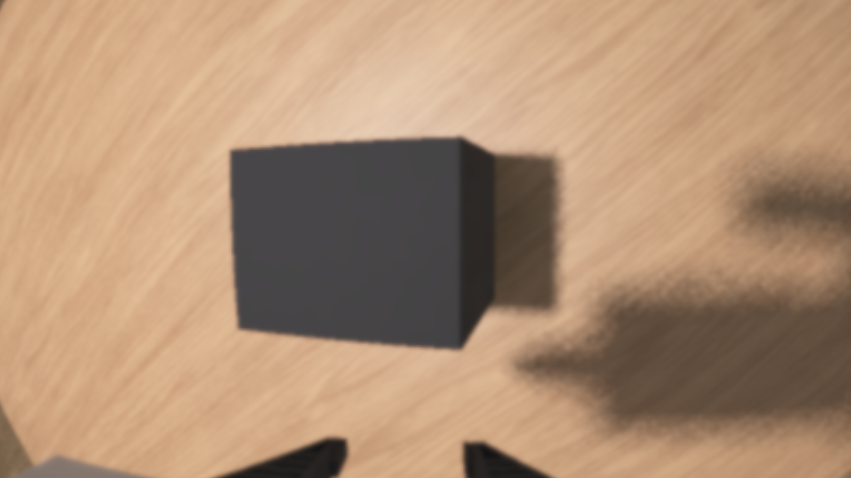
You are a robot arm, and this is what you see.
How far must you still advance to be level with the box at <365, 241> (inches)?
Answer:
1.0
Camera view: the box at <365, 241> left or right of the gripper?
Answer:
left
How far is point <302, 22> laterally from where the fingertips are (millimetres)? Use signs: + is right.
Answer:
-65
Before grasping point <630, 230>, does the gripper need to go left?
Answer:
No.
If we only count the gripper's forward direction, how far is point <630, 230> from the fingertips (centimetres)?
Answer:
8.4
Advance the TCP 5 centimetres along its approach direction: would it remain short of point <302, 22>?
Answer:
Yes.
